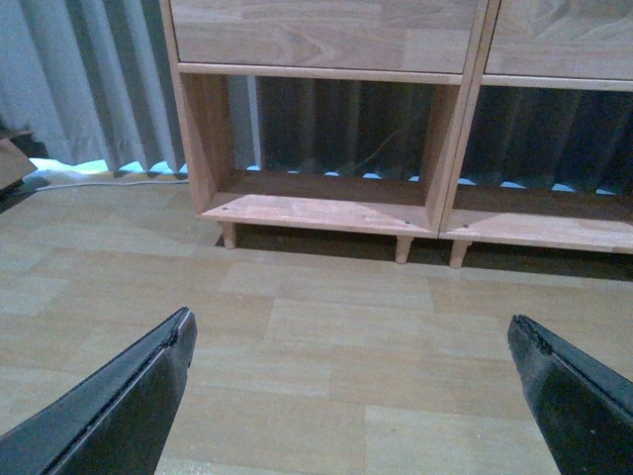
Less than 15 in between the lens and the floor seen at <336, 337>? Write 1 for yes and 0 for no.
0
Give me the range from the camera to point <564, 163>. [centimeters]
Somewhere near 117.8 cm.
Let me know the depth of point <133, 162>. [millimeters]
The camera is 1394 mm from point <133, 162>.
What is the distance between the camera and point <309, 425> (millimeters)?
It's roughly 637 mm from the lens.
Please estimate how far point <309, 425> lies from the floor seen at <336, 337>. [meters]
It's about 0.197 m.
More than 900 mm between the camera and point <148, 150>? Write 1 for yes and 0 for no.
1
